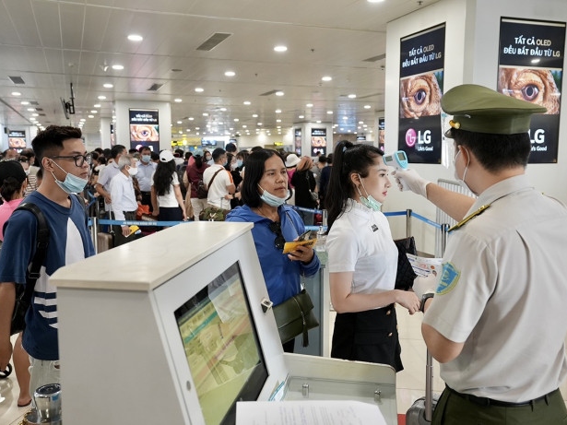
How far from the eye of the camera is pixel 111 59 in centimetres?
985

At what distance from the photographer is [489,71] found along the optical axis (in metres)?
5.69

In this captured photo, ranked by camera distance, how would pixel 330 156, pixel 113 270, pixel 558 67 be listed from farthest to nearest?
pixel 330 156 > pixel 558 67 > pixel 113 270

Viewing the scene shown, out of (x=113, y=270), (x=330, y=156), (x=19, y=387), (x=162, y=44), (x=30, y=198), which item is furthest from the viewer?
(x=330, y=156)

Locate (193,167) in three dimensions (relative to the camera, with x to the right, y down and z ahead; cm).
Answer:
(-164, -82, 857)

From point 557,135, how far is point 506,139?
5.56m

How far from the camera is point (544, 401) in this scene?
1269 millimetres

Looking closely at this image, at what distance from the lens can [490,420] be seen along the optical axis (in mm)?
1252

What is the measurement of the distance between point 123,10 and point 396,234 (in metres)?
5.43

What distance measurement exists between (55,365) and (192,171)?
6.73 metres

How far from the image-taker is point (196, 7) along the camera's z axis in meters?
6.53

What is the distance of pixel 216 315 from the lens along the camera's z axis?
41.0 inches

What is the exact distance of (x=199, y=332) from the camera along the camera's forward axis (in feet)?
3.08

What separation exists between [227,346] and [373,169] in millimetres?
1264

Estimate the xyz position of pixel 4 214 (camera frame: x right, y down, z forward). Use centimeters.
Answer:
(-225, 1, 381)

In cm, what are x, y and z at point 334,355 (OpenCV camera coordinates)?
(23, 64, 210)

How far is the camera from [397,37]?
7.07 metres

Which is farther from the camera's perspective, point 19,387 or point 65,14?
point 65,14

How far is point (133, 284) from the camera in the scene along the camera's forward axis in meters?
0.74

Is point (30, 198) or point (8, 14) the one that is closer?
point (30, 198)

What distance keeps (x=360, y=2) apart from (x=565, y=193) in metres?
3.66

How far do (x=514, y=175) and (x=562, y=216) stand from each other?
16 cm

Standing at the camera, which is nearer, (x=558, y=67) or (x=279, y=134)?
(x=558, y=67)
